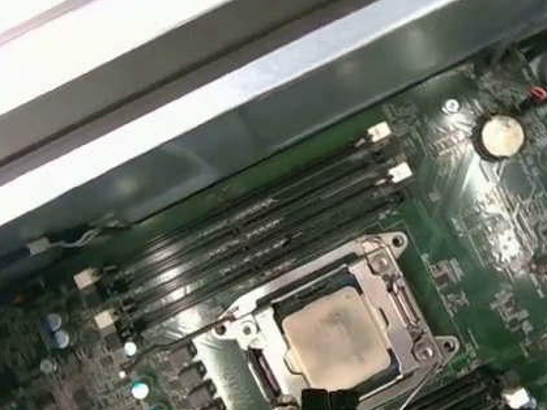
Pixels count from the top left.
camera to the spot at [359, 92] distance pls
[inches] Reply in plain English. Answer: The spot at [359, 92] is at a depth of 8.3 in.
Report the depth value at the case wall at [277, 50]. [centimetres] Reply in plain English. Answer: Relative to the camera, the case wall at [277, 50] sits at a depth of 10.0 cm.
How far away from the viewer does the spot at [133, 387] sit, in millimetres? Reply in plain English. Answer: Measured from the camera, the spot at [133, 387] is 240 mm away.
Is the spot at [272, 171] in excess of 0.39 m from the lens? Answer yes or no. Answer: no
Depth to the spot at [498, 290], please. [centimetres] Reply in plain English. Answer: The spot at [498, 290] is at a depth of 24.2 cm.
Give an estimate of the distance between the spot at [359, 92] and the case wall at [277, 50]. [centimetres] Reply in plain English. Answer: Straight-line distance, the spot at [359, 92] to the case wall at [277, 50]: 11.7 cm.
